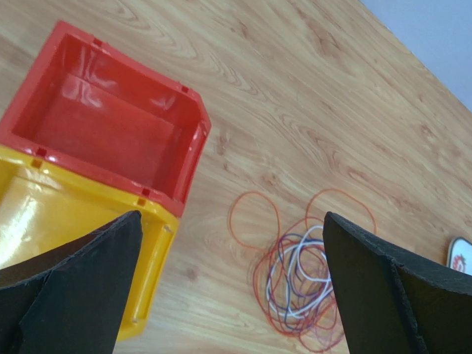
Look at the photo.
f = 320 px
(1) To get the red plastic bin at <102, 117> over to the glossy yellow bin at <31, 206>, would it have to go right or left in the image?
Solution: left
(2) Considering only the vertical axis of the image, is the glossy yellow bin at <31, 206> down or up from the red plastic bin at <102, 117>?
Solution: down
